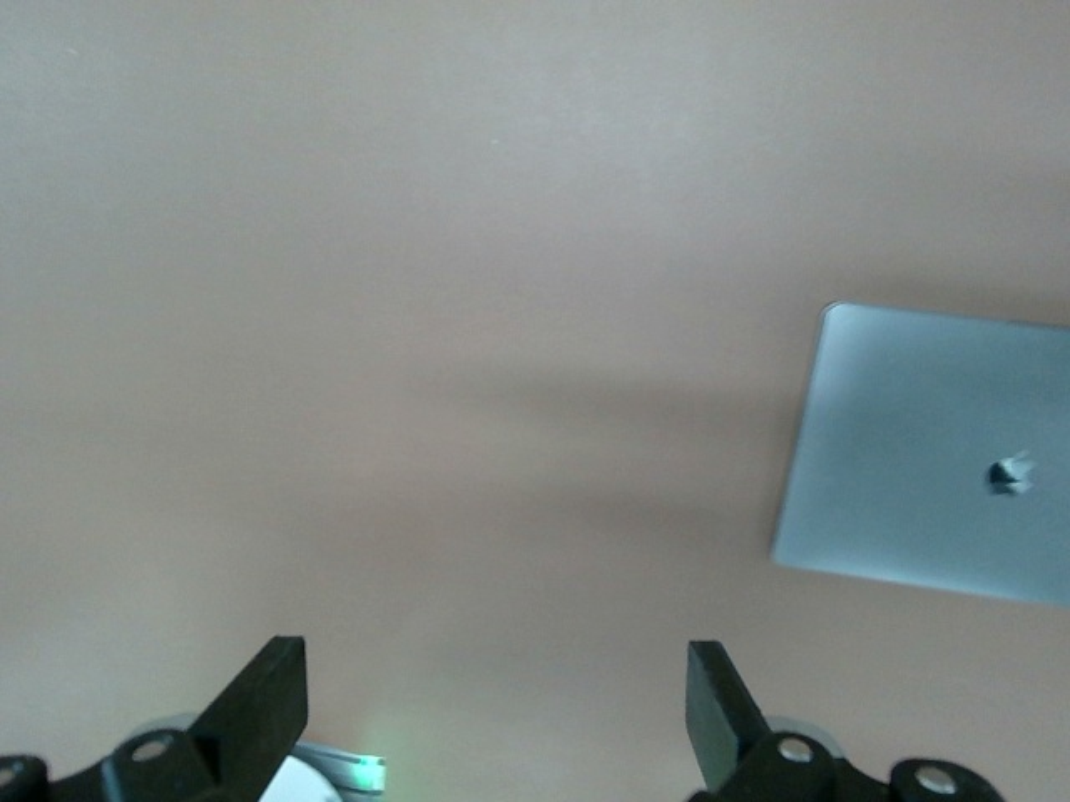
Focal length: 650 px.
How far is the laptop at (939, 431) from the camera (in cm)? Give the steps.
True size: about 21.0 cm
Edge pixels: (920, 585), (954, 317)
Size in the image = sqrt((954 - 920)^2 + (585 - 317)^2) = 270 px
Distance from the camera = focal length * true size / size in the image = 650 * 21.0 / 270 = 50.6 cm
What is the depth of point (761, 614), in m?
0.534
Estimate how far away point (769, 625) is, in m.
0.536
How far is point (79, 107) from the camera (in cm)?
49.3
